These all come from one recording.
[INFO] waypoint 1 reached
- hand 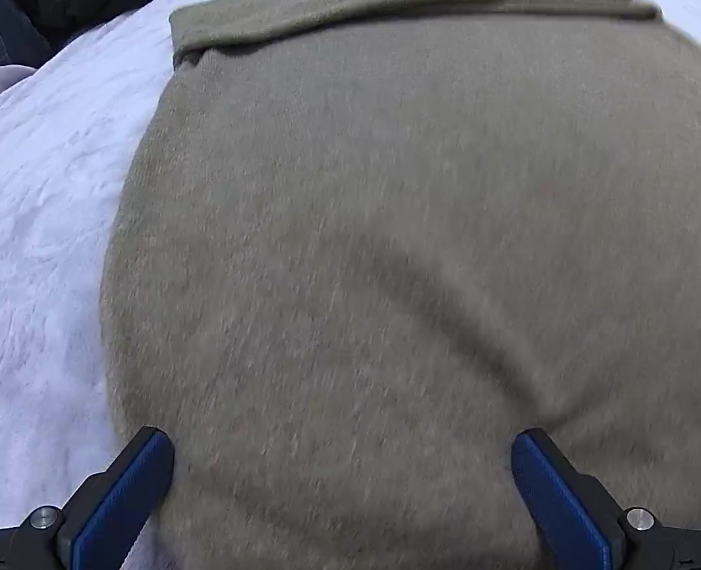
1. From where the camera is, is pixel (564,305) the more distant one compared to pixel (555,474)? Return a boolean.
true
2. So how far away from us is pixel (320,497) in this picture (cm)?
8.6 cm
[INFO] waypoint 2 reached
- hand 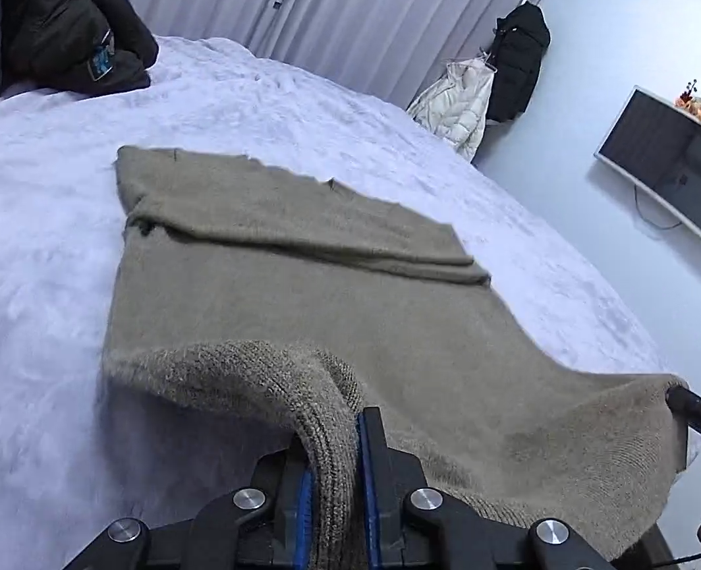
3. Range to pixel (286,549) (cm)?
6.3 cm
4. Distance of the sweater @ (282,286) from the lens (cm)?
32.2 cm
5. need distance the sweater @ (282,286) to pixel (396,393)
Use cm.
12.3 cm
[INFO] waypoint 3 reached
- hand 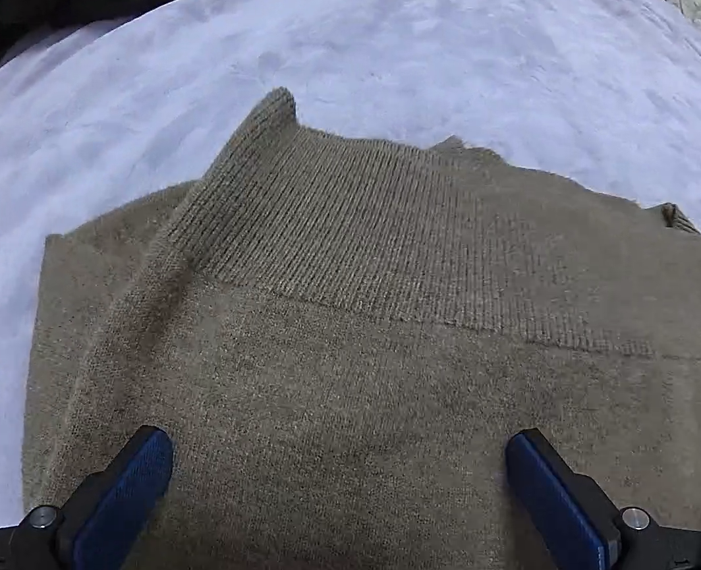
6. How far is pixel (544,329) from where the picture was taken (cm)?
11.8 cm
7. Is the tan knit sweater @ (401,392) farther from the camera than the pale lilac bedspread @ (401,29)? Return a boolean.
false
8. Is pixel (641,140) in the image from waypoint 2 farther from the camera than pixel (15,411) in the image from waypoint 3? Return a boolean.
true
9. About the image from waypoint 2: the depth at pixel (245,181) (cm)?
45.1 cm
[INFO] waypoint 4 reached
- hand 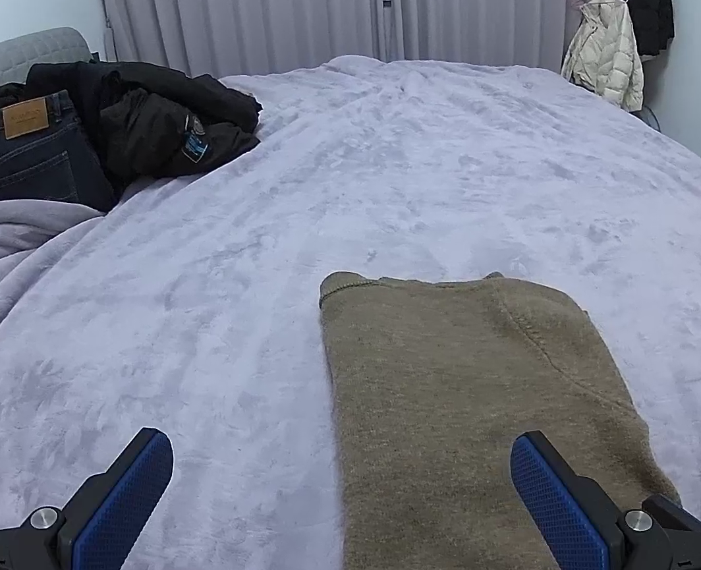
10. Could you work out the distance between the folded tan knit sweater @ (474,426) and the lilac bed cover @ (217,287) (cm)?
30.9 cm
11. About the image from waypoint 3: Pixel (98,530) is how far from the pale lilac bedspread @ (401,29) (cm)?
29.2 cm
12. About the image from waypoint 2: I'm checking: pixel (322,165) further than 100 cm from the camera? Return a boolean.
false
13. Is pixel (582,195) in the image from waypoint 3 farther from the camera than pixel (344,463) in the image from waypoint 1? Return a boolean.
true
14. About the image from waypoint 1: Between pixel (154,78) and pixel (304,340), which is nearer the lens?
pixel (304,340)
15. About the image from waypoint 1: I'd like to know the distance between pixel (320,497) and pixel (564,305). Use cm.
8.7 cm
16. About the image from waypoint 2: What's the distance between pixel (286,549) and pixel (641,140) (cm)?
189.3 cm
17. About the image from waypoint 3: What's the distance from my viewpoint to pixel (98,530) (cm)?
5.8 cm
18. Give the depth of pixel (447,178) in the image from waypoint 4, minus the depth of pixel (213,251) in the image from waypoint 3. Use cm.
46.8 cm
